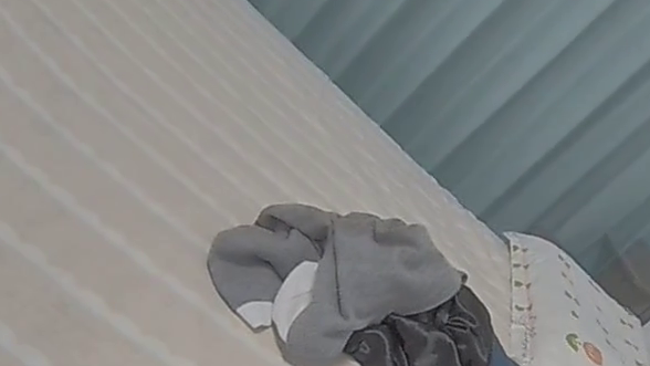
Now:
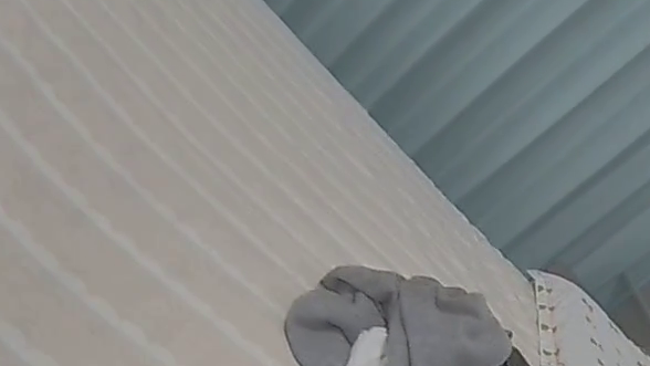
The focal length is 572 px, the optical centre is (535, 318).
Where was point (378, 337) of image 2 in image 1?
[309, 271]
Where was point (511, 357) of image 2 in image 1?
[460, 294]
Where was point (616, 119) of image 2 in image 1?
[588, 76]
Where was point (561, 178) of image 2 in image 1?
[535, 140]
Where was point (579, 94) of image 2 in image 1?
[549, 52]
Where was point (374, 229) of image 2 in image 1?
[325, 180]
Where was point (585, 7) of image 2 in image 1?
out of view
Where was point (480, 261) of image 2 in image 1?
[449, 220]
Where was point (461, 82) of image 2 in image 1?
[427, 47]
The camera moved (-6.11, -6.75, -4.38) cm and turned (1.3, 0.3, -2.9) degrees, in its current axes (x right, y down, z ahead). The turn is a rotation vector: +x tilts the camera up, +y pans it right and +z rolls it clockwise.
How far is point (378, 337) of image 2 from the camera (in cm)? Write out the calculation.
In image 1: (309, 271)
Lens distortion: too large to triangulate
Depth by eye ≈ 59.2 cm
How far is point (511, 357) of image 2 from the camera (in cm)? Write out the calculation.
In image 1: (460, 294)
Lens distortion: small
With the camera's turn undone = (460, 294) rotated by (-1.3, -0.3, 2.9) degrees = (458, 303)
Parallax in y = 303 - 357 = -54 px
Pixels from centre = 303 - 318 = -15 px
Depth = (focal length · move down - pixels from centre · move ahead) / parallax = (572 · (-6.75) - (-15) · (-4.38)) / (-54) = (-3861 - 65.7) / (-54) = -3926.7 / (-54) = 72.7 cm
